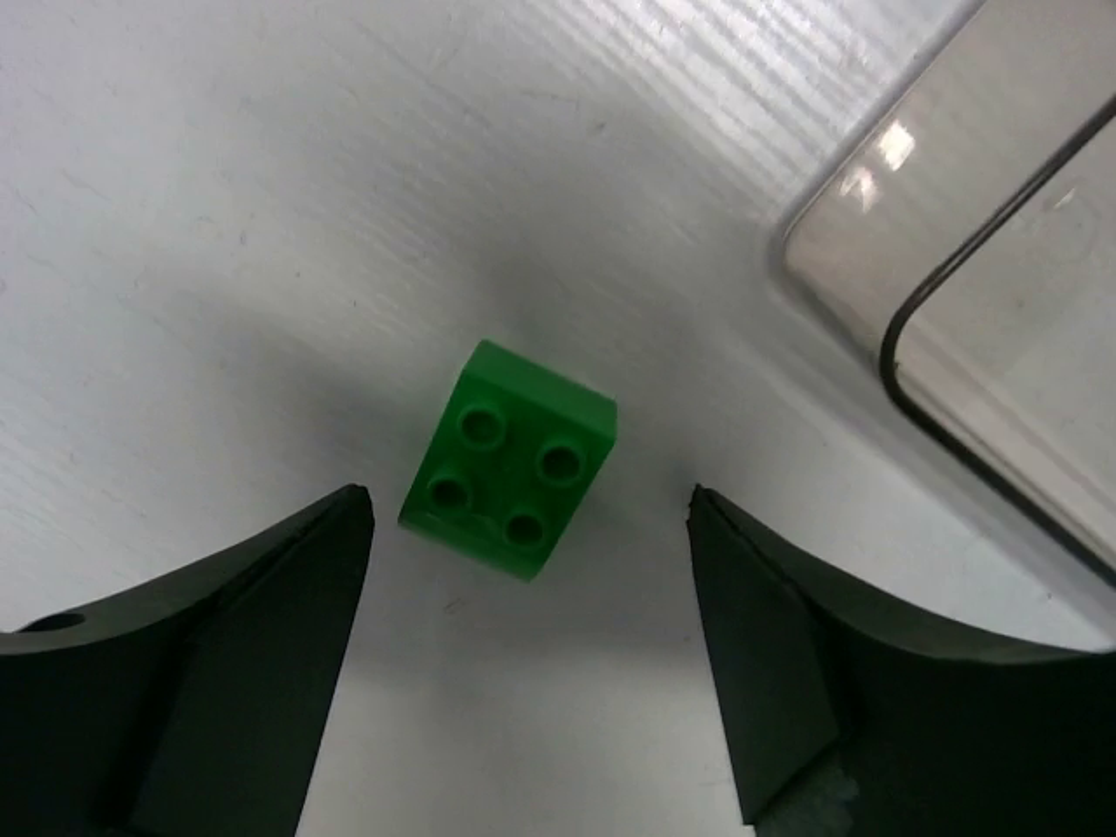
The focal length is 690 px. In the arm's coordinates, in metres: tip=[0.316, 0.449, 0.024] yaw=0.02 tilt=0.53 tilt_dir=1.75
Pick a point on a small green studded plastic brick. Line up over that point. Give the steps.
Small green studded plastic brick: at (525, 436)
Going straight down, the gripper lands at: (529, 504)
Error right in the image: about 0.001 m
Error up in the image: about 0.023 m
Image right, in the arm's axes = (cos(yaw), sin(yaw)) = (cos(0.02), sin(0.02)) = (1.000, 0.020)
Image up, in the arm's axes = (-sin(yaw), cos(yaw)) = (-0.020, 1.000)
Move = error right * image right + error up * image up = 0.001 * (1.000, 0.020) + 0.023 * (-0.020, 1.000) = (0.001, 0.023) m
Goal = tip + move = (0.316, 0.449) + (0.001, 0.023) = (0.317, 0.472) m
Length of the move = sqrt(0.001^2 + 0.023^2) = 0.023 m
Lined up to begin with (within 0.02 m)? 0.023 >= 0.02, so no
